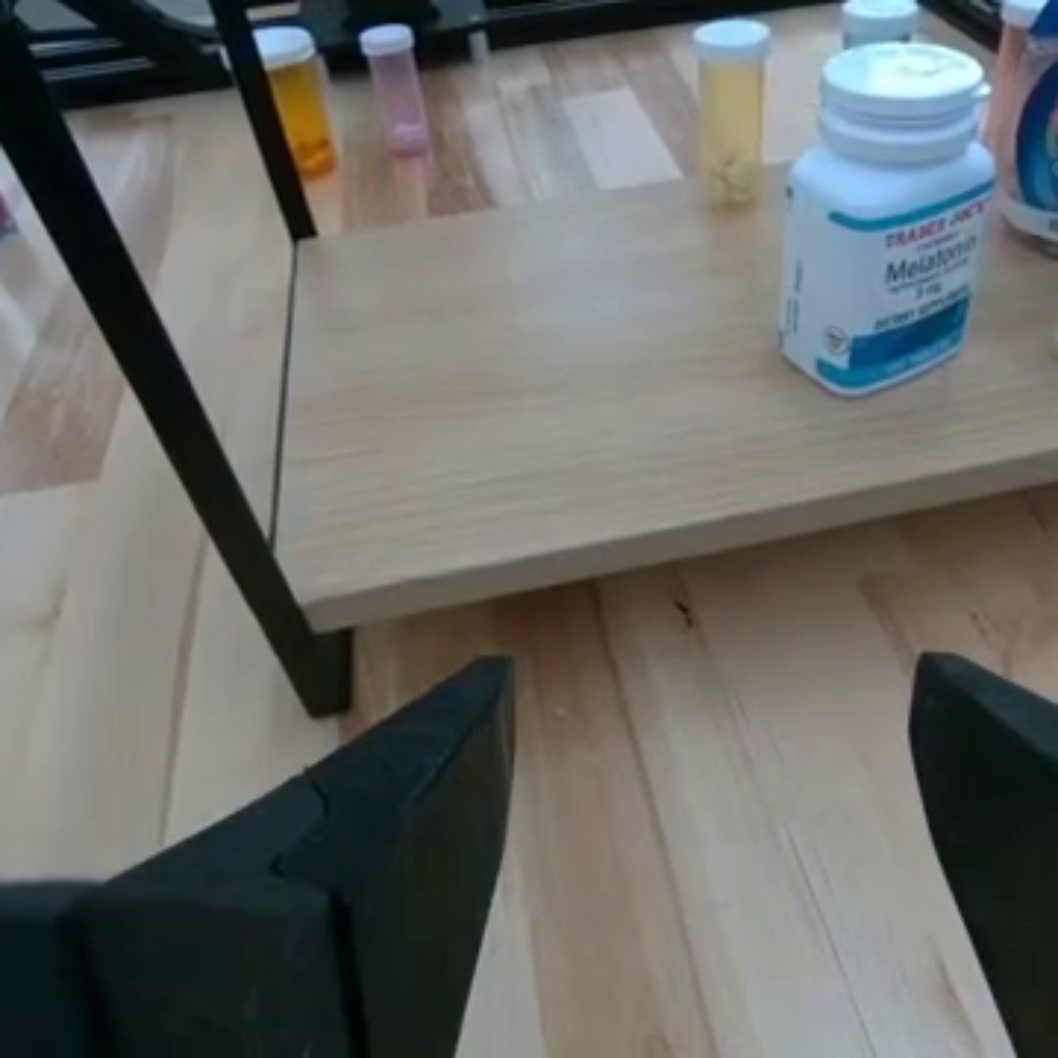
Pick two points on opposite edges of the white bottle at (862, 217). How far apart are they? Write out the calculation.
Real span ≈ 5.2 cm
Opposite edges: (789, 213), (982, 226)
Span in the image = √((982 − 789)² + (226 − 213)²) = 193 px
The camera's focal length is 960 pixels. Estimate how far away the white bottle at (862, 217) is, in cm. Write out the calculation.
Depth = focal length × real span ÷ span in the image = 960 × 5.2 ÷ 193 = 25.9 cm
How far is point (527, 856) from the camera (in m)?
0.232
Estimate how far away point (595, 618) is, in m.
0.284
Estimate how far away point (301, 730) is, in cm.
26.2
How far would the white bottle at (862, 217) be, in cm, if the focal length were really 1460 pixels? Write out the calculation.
Depth = focal length × real span ÷ span in the image = 1460 × 5.2 ÷ 193 = 39.3 cm
